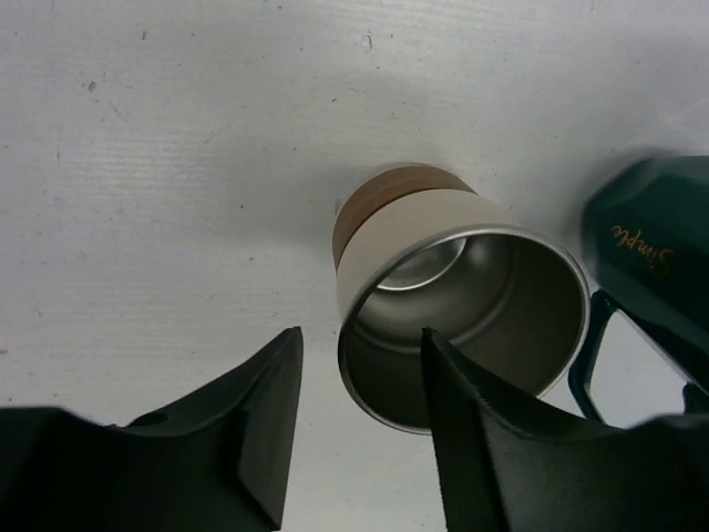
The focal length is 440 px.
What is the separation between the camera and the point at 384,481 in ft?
0.94

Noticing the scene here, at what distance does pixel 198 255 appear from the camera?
0.19 metres

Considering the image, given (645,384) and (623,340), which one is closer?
(623,340)

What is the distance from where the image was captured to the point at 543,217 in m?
0.20

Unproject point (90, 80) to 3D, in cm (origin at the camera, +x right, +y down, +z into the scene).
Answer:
(-9.6, -6.7, 15.1)

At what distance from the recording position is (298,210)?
0.609 ft

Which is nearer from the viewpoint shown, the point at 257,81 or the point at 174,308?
the point at 257,81

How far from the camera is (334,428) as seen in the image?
254mm

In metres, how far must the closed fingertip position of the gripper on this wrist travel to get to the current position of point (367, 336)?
0.01

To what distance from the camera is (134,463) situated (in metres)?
0.05

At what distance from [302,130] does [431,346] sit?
99mm

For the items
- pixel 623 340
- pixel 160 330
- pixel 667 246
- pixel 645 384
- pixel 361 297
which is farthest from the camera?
pixel 645 384

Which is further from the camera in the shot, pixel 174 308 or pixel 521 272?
pixel 174 308

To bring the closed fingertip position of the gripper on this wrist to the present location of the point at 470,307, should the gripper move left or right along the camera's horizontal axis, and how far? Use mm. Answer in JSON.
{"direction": "right", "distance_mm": 47}

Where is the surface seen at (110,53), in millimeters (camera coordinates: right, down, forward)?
(-87, -75, 148)

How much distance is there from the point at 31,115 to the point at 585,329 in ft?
0.66

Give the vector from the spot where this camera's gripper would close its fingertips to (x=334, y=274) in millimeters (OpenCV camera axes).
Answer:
(-12, -17, 54)

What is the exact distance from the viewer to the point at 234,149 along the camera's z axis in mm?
170

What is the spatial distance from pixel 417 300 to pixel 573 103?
107mm

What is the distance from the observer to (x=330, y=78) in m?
0.16

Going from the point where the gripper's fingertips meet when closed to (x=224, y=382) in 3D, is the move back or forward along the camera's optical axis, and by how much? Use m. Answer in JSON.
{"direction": "back", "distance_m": 0.055}

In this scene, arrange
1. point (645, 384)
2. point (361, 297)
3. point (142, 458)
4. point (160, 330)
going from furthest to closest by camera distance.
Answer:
point (645, 384), point (160, 330), point (361, 297), point (142, 458)

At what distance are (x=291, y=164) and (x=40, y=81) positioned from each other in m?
0.09

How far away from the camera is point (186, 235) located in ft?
0.60

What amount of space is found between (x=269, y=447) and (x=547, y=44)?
0.17 meters

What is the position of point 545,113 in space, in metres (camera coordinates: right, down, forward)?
(0.076, -0.067, 0.181)

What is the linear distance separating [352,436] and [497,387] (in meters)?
0.19
